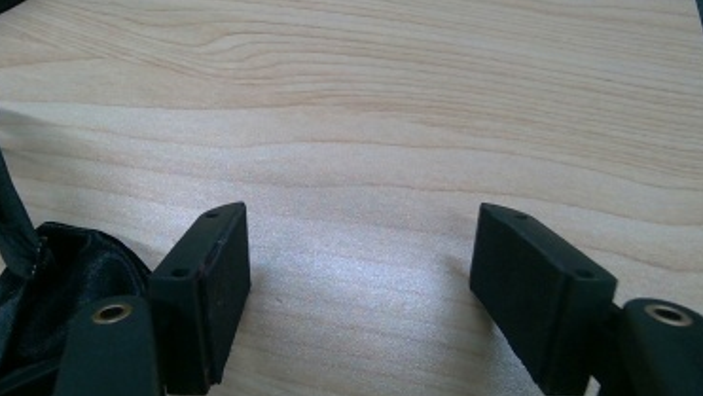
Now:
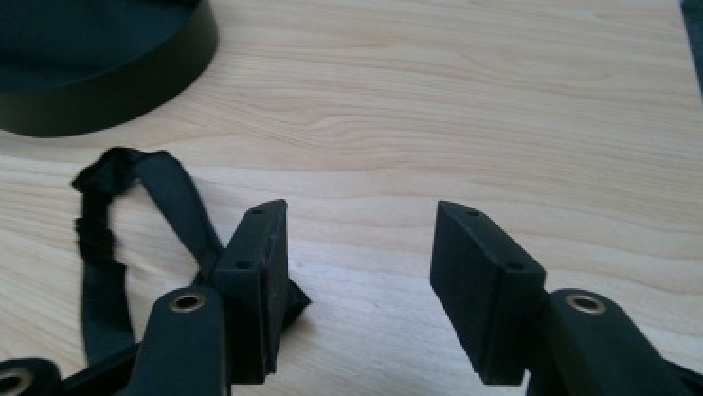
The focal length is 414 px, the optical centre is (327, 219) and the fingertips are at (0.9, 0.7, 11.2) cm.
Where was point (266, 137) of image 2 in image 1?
[142, 62]
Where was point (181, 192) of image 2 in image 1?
out of view
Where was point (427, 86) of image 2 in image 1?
out of view
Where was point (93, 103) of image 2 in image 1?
out of view
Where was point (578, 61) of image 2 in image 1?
out of view
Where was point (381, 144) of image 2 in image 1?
[300, 73]
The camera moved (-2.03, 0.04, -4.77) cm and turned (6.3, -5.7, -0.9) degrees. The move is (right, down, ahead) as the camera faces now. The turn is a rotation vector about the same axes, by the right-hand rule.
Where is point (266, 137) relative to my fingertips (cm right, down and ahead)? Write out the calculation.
Match in image 1: (142, 62)
Lens distortion: small
With the camera's turn undone = (142, 62) rotated by (-6.3, 5.7, 0.9) degrees = (197, 115)
Parallax in x = 197 − 266 = -69 px
Pixels from centre = 197 − 327 = -130 px
Depth = (focal length × move right − pixels from centre × move ahead) / parallax = (414 × (-2.03) − (-130) × (-4.77)) / (-69) = (-840.42 − 620.1) / (-69) = -1460.52 / (-69) = 21.2 cm
Right of the camera = (x − centre x) × depth / focal length = (266 − 327) × 21.2 / 414 = -3.1 cm
Down from the camera = (y − centre y) × depth / focal length = (137 − 219) × 21.2 / 414 = -4.2 cm
Offset = (right, down, depth) − fingertips = (-3.1, -4.2, 21.2) − (0.9, 0.7, 11.2) = (-4.0, -4.9, 10.0) cm
Between the fingers? no
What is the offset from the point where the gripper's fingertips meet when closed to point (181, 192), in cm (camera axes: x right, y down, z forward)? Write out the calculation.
Match in image 1: out of view, so can't triangulate
Depth ≈ 14.7 cm
Right of the camera = (x − centre x) × depth / focal length = (181 − 327) × 14.7 / 414 = -5.2 cm
Down from the camera = (y − centre y) × depth / focal length = (192 − 219) × 14.7 / 414 = -1.0 cm
Offset = (right, down, depth) − fingertips = (-5.2, -1.0, 14.7) − (0.9, 0.7, 11.2) = (-6.1, -1.7, 3.5) cm
Between the fingers? no
